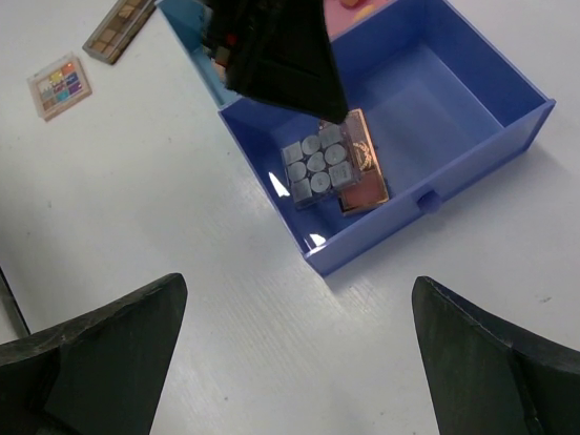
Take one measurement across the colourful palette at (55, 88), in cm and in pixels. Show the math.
Actual size ≈ 7.5 cm
Edge pixels: (35, 101), (83, 71)
Size in the image = √((83 − 35)² + (101 − 71)²) = 57 px
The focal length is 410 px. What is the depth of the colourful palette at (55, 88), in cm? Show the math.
Distance = focal length × actual size ÷ size in the image = 410 × 7.5 ÷ 57 = 53.9 cm
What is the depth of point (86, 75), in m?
0.53
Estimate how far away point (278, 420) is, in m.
0.35
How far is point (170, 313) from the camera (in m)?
0.14
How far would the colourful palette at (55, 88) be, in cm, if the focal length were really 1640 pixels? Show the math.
Distance = focal length × actual size ÷ size in the image = 1640 × 7.5 ÷ 57 = 215.8 cm
